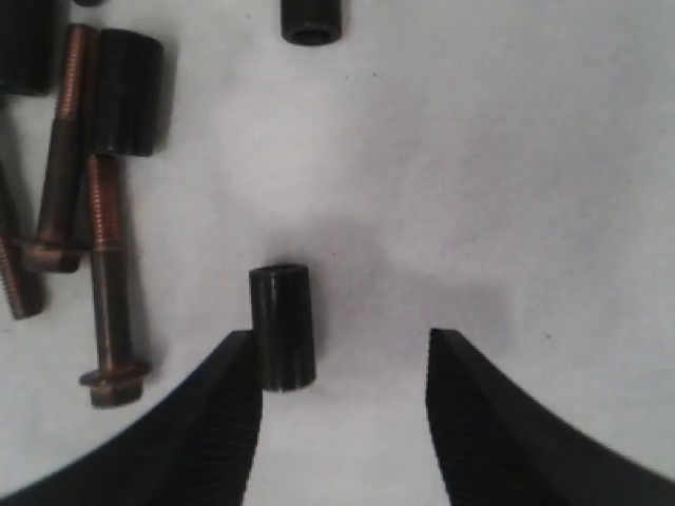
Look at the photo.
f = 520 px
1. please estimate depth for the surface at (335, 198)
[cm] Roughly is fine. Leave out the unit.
15
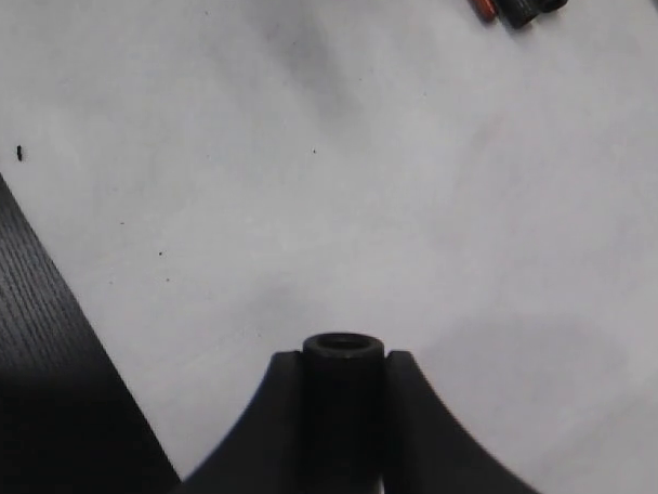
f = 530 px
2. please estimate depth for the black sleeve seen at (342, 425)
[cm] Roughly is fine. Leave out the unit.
11
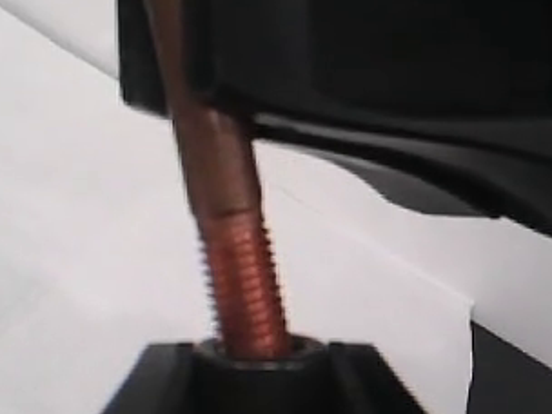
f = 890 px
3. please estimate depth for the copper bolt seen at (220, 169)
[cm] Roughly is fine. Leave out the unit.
10
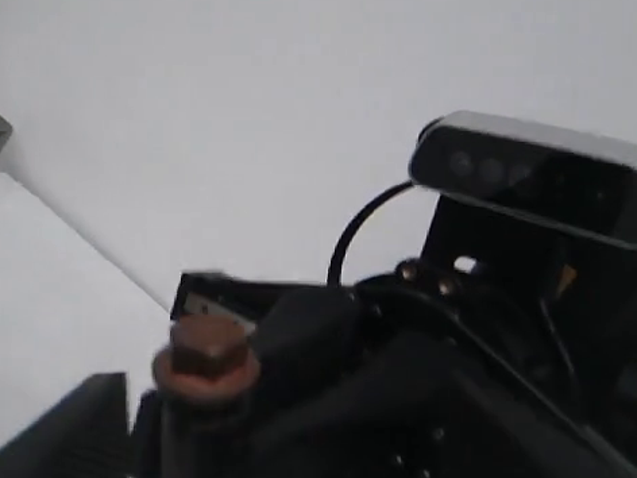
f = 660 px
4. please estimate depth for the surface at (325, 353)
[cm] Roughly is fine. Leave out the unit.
17
